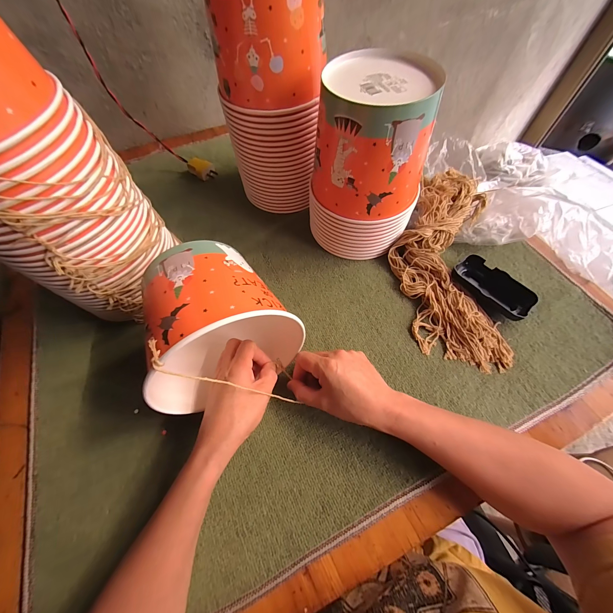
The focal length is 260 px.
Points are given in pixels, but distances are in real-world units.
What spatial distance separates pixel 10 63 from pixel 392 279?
437mm

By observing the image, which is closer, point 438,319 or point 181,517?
point 181,517

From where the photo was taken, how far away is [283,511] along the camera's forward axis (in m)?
0.278

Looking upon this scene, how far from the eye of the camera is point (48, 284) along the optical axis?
0.299 meters

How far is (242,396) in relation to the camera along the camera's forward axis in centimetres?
26.7

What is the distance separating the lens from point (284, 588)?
0.840ft

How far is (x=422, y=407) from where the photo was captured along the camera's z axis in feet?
0.920

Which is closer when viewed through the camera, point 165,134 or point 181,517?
point 181,517

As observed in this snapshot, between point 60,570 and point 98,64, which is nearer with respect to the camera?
point 60,570

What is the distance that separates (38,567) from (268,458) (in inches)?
9.78

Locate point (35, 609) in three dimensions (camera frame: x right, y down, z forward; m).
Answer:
(-0.262, 0.293, 0.249)

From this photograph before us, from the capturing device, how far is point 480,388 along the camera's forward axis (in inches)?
12.85

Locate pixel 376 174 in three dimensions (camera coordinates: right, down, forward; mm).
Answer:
(83, -157, 306)

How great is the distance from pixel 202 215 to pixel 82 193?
25.6 cm

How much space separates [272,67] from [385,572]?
23.21 inches

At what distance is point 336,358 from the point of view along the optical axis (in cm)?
29.4

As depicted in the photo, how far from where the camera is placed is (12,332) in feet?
1.274

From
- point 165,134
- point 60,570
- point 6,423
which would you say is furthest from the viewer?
point 165,134

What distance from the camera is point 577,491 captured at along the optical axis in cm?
23.6

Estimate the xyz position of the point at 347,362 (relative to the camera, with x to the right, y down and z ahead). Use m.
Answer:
(0.047, 0.064, 0.292)

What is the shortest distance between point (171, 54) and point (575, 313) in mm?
852

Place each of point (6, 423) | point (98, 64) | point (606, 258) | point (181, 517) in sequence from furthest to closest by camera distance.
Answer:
1. point (98, 64)
2. point (606, 258)
3. point (6, 423)
4. point (181, 517)

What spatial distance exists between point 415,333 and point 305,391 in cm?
17.6
